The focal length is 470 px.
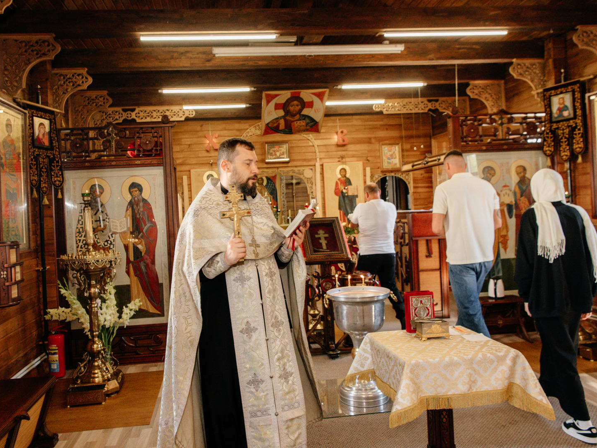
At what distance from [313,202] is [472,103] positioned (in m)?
8.19

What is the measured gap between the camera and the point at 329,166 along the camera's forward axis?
36.1ft

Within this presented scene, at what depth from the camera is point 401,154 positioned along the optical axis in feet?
36.7

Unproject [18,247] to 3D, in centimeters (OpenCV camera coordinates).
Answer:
(-222, 18, 370)

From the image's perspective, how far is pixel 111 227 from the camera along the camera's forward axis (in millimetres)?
5074

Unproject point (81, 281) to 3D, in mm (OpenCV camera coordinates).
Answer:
(-1926, 511, 4157)

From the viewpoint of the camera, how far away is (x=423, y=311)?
8.64 feet

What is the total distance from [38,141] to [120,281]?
168 cm

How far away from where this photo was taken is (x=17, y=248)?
3.67 meters

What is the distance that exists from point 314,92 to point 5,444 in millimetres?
6291

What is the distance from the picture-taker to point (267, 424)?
229 centimetres

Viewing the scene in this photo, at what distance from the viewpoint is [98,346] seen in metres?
4.15

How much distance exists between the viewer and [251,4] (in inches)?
228

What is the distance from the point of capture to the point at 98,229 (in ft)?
13.5

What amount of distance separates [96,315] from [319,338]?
7.39 feet

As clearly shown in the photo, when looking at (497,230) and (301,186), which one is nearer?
(497,230)

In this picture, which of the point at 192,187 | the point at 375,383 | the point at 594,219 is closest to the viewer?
the point at 375,383

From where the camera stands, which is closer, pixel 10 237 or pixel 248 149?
pixel 248 149

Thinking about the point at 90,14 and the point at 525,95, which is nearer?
the point at 90,14

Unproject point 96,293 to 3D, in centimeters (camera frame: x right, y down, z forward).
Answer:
(-180, 62, 416)

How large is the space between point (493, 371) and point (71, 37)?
4932mm

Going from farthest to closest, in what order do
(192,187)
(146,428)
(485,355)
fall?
(192,187)
(146,428)
(485,355)

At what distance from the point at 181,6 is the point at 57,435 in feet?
15.9
